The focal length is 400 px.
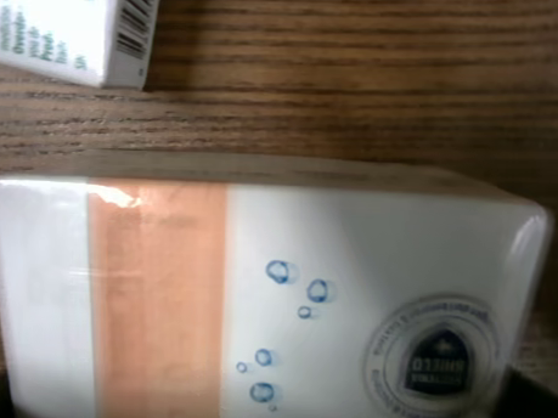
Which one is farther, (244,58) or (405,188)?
(244,58)

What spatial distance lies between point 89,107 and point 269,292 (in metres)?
0.058

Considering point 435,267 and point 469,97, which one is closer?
point 435,267

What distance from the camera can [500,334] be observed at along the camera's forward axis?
59 millimetres

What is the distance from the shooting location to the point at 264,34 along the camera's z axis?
0.081 metres

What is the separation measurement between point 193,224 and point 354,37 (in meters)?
0.055

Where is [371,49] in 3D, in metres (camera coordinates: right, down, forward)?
(0.019, -0.033, 0.083)

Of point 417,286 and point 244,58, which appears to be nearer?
point 417,286

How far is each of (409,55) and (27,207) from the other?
0.248 feet

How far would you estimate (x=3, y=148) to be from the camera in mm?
83

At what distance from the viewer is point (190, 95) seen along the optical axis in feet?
0.272

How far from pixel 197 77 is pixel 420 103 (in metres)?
0.048

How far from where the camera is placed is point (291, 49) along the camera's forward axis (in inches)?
3.23

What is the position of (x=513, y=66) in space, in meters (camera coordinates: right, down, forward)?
(0.050, -0.030, 0.085)

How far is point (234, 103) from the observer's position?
84 mm

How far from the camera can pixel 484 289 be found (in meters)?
0.057

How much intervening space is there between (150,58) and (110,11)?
2.4cm

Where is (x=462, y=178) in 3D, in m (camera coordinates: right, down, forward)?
(0.036, -0.006, 0.080)

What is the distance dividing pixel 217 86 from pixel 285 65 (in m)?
0.015

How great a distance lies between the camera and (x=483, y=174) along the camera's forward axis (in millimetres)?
90

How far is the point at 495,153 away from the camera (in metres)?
0.089
